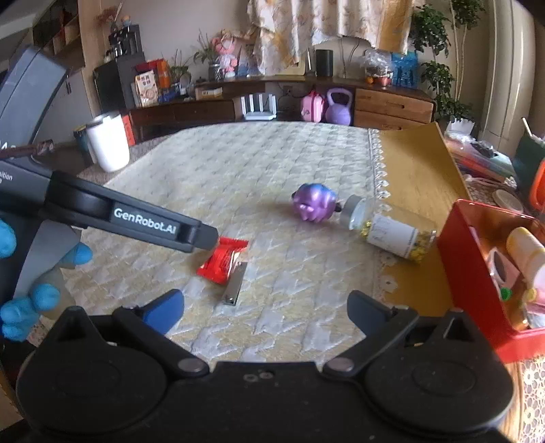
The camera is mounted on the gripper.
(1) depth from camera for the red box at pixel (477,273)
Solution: ~173 mm.
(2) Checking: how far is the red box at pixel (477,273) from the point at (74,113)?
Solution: ~3652 mm.
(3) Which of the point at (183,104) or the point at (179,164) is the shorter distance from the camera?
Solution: The point at (179,164).
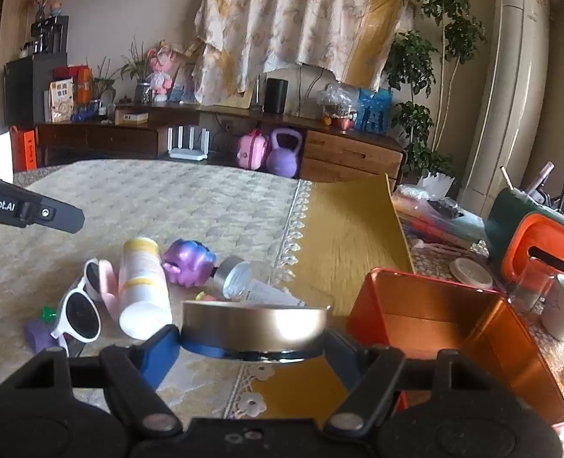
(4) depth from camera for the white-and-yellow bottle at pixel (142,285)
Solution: ~238 mm.
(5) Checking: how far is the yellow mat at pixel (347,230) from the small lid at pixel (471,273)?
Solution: ~216 mm.
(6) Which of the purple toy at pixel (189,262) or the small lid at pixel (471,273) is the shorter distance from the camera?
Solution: The purple toy.
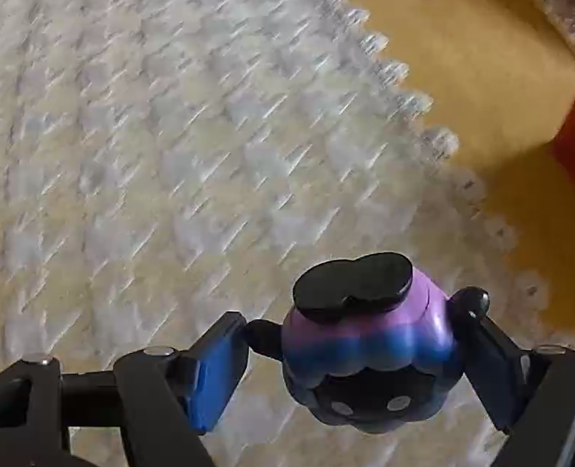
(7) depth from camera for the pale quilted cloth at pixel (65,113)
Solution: ~308 mm.
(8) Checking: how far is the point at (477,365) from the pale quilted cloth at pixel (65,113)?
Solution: ~276 mm.
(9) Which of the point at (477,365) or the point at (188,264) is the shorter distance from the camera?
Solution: The point at (477,365).
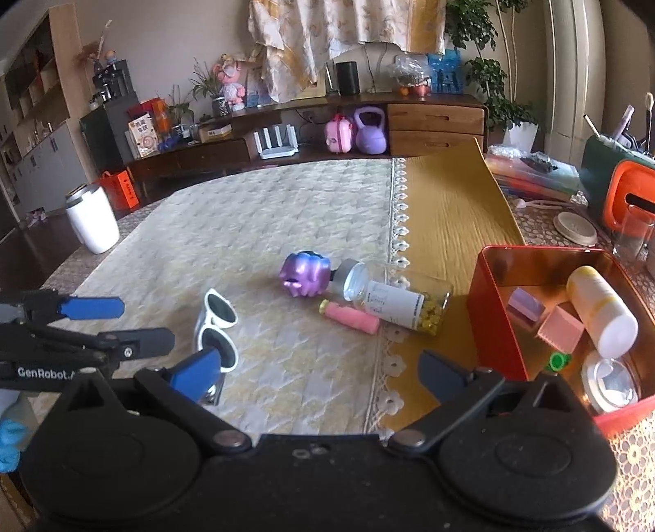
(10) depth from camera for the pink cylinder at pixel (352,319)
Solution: ~280 mm.
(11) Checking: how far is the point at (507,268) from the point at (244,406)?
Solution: ~280 mm.
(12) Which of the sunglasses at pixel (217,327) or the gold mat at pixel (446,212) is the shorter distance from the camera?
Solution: The sunglasses.
